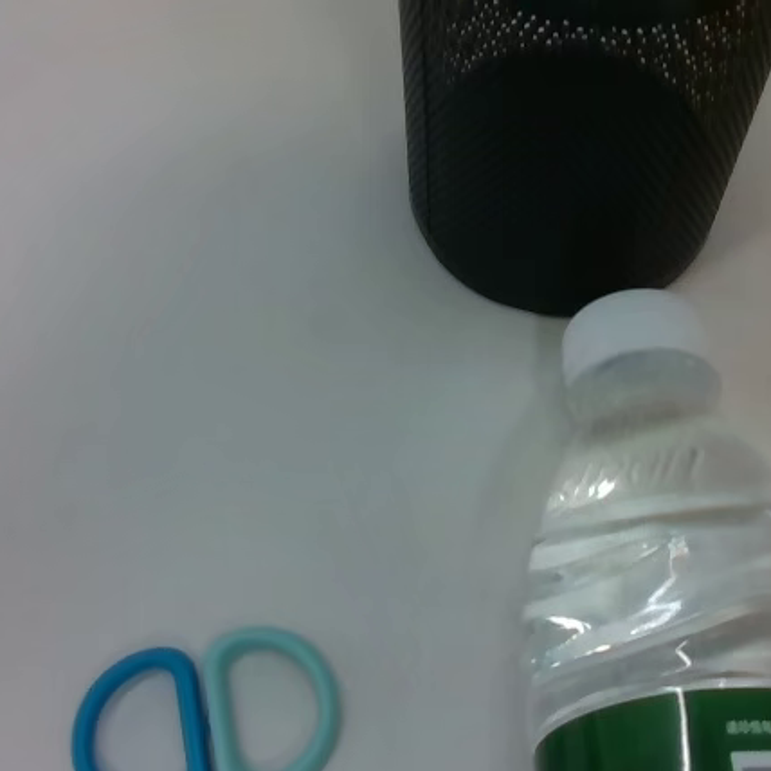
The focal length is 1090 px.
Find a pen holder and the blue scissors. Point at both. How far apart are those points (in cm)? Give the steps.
Pen holder: at (589, 164), depth ≈ 21.3 cm
Blue scissors: at (211, 737), depth ≈ 22.0 cm
Difference in the image plane ≈ 13.6 cm
Depth difference = 22.0 - 21.3 = 0.7 cm
Distance = sqrt(difference in the image plane^2 + depth difference^2) = sqrt(13.6^2 + 0.7^2) = 13.6 cm
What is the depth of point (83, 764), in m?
0.216
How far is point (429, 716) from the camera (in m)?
0.225
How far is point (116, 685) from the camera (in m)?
0.225
